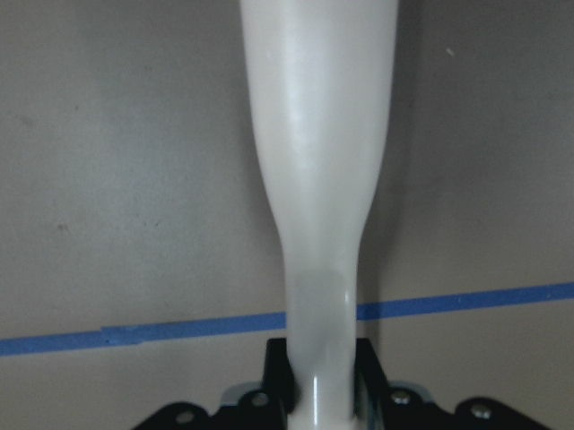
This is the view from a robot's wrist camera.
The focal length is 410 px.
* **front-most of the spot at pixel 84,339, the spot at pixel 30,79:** the spot at pixel 30,79
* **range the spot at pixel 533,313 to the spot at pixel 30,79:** 24.6 centimeters
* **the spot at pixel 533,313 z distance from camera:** 21.0 centimeters
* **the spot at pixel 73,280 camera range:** 18.0 centimeters
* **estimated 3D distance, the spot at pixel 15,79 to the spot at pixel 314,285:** 13.0 centimeters
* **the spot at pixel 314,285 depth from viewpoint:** 13.2 centimeters
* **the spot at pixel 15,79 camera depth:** 14.9 centimeters
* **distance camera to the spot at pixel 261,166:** 13.8 centimeters
